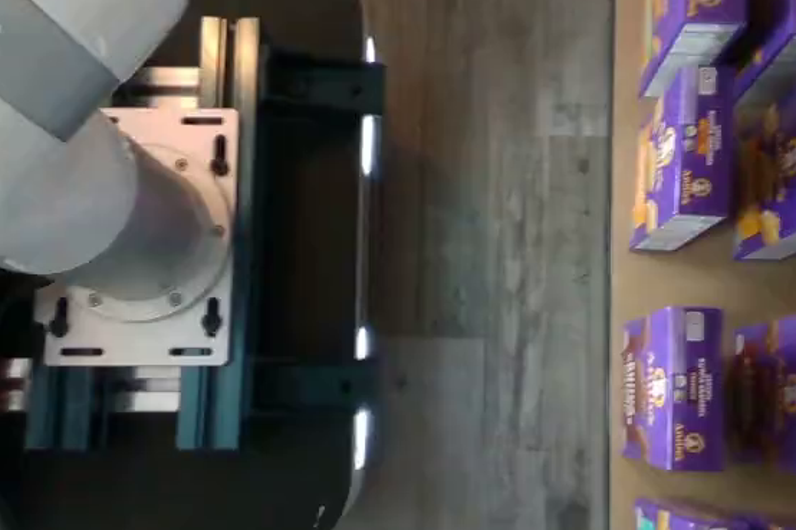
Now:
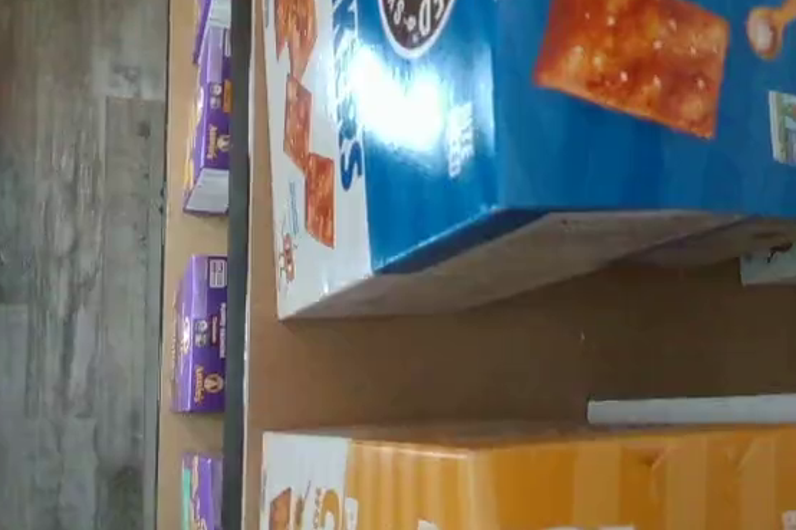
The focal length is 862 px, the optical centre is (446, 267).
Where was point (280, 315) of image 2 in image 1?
out of view
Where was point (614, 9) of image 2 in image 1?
out of view
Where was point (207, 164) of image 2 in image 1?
[682, 211]
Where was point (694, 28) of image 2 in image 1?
out of view
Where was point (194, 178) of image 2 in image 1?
[657, 222]
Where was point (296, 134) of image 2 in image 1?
out of view
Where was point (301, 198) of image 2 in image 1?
out of view
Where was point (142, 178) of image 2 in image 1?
[583, 216]
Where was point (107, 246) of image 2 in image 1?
[551, 283]
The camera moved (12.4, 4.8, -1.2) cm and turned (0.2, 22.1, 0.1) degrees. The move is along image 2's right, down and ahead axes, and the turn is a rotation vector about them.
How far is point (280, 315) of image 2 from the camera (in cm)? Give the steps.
Match in image 1: out of view, so can't triangulate
Estimated depth ≈ 33.3 cm
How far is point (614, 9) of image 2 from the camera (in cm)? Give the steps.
Match in image 1: out of view, so can't triangulate
Estimated depth ≈ 15.1 cm
